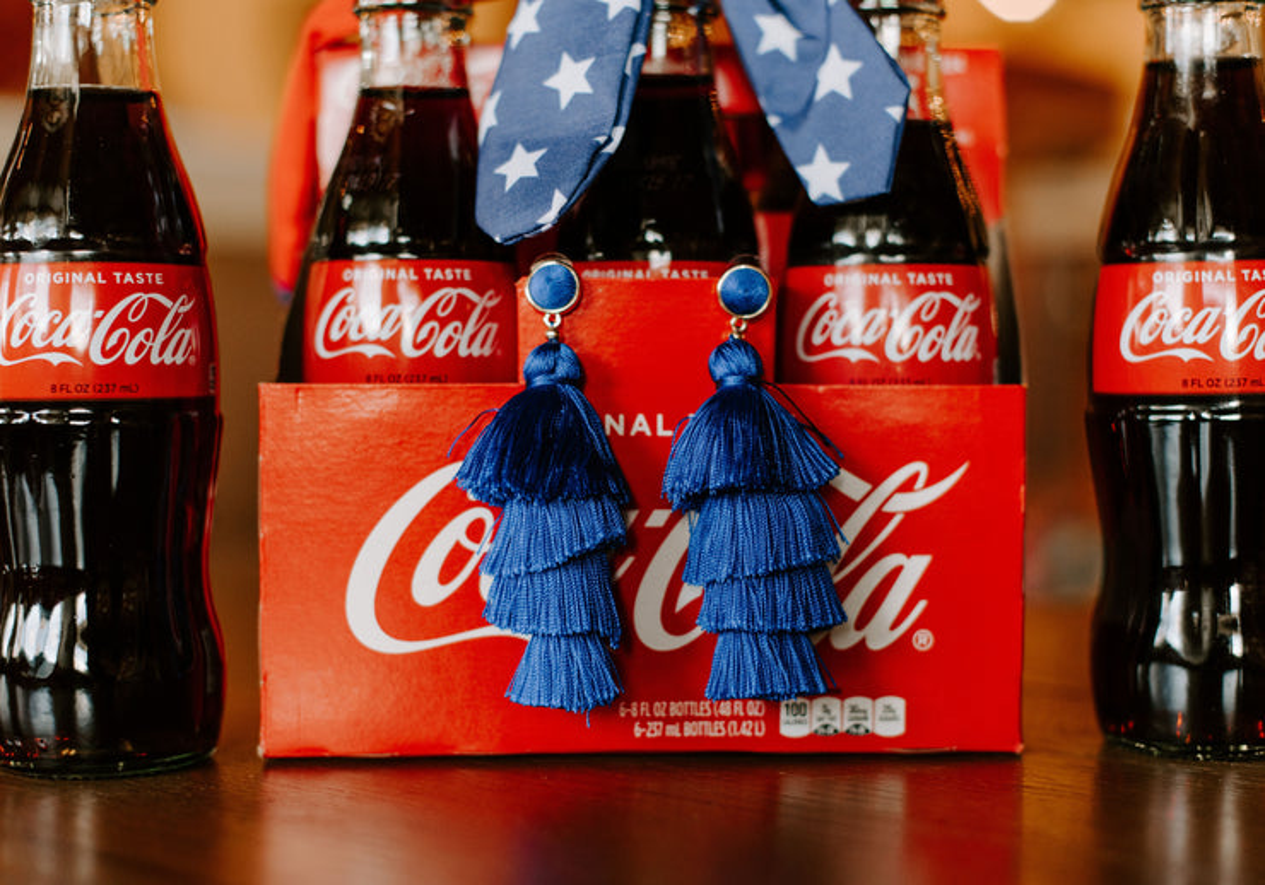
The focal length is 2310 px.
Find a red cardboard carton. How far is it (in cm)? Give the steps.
Position in the image: (645, 378)
Edge pixels: (265, 568), (1019, 557)
Size in the image = sqrt((1019 - 265)^2 + (568 - 557)^2) = 754 px
Real size: about 18.0 cm
Depth = focal length * real size / size in the image = 2310 * 18.0 / 754 = 55.1 cm
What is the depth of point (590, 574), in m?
0.537
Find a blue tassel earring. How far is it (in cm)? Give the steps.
Position in the image: (553, 516)
Edge pixels: (542, 260), (563, 708)
Size in the image = sqrt((563 - 542)^2 + (708 - 260)^2) = 448 px
Real size: about 10.4 cm
Depth = focal length * real size / size in the image = 2310 * 10.4 / 448 = 53.6 cm
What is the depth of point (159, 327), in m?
0.538
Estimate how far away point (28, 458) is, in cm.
54.3
